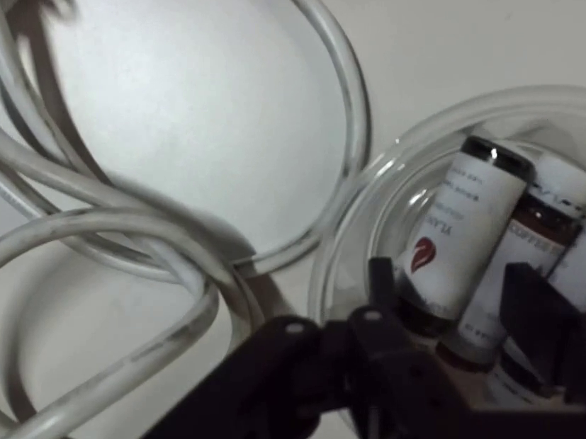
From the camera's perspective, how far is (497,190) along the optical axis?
160 mm

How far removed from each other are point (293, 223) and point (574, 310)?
0.115 meters

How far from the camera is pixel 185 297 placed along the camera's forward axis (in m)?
0.219

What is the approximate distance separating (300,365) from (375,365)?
1.9cm

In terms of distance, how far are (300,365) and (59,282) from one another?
0.484ft

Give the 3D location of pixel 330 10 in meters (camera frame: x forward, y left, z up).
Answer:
(0.205, -0.015, 0.082)

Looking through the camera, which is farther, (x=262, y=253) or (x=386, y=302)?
(x=262, y=253)

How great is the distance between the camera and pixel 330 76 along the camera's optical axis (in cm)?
20.6

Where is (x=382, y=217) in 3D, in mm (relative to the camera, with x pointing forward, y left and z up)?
(202, -35, 1)

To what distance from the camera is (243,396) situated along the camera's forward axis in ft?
0.316

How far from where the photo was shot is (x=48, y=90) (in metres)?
0.219

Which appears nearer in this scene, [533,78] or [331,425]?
[533,78]

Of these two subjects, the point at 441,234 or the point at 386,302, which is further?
the point at 441,234

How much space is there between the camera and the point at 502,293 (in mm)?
164

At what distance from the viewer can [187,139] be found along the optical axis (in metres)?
0.215

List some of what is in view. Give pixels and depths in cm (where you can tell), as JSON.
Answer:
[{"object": "red leaf", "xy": [422, 254], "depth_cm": 16.5}, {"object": "clear plastic container", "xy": [577, 96]}, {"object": "brown bottle", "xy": [497, 289], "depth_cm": 16.3}, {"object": "grey cable", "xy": [116, 221]}]

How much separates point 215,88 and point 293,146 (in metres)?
0.038

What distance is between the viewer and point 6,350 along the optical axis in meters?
0.229
